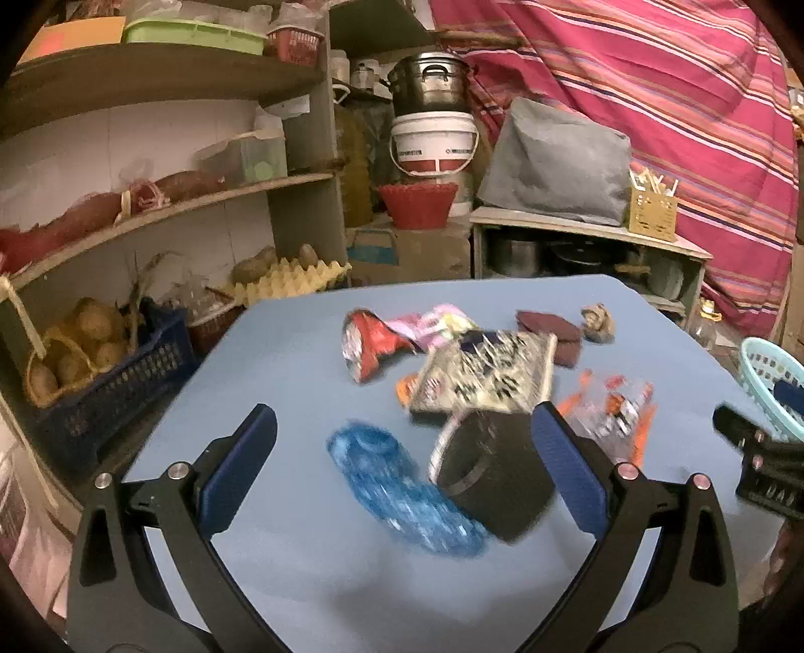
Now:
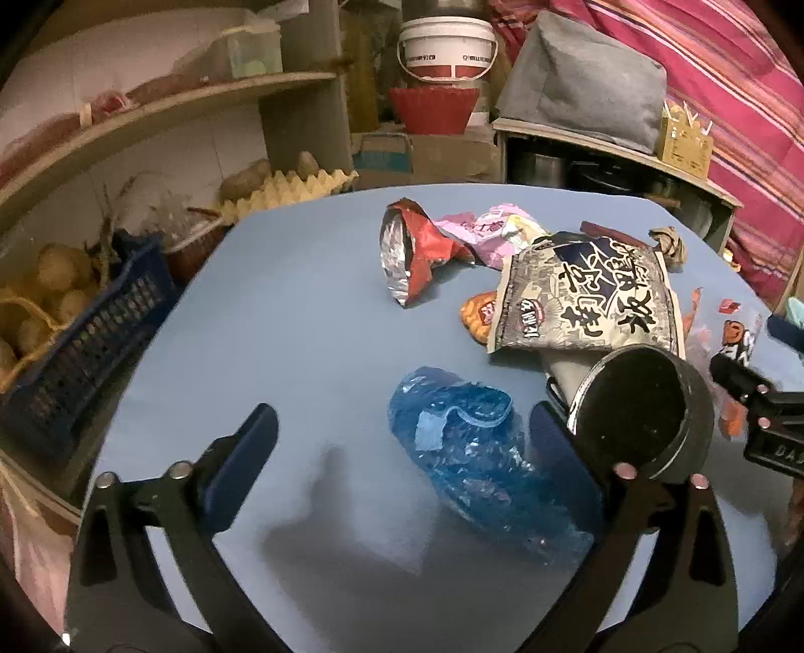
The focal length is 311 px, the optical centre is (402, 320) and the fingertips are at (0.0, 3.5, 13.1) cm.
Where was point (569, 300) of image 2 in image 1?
[458, 378]
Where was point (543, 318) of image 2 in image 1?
[439, 391]
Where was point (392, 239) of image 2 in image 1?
[351, 337]
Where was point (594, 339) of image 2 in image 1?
[470, 405]
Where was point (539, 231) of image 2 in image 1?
[464, 326]
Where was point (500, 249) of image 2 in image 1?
[434, 341]
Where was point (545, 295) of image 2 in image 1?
[443, 375]
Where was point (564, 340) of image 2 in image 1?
[451, 406]
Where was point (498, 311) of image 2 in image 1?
[416, 387]
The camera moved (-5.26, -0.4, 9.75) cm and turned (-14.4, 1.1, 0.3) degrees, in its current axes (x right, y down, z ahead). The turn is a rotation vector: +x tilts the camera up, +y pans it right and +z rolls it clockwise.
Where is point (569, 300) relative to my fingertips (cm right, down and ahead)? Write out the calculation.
Match in image 1: (458, 378)
Lens distortion: too large to triangulate
Depth by eye ≈ 15.6 cm
Right of the camera ≈ 9.4 cm
Down from the camera ≈ -1.2 cm
From the fingertips = (right, down, depth) - fingertips = (9.4, -1.2, 15.6) - (0.0, 3.5, 13.1) = (9.4, -4.7, 2.5) cm
Between the fingers? no
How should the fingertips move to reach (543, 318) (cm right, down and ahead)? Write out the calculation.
Match in image 1: (439, 391)
Lens distortion: too large to triangulate
Depth by eye ≈ 15.9 cm
Right of the camera ≈ 7.8 cm
Down from the camera ≈ -0.1 cm
From the fingertips = (right, down, depth) - fingertips = (7.8, -0.1, 15.9) - (0.0, 3.5, 13.1) = (7.8, -3.6, 2.8) cm
Between the fingers? no
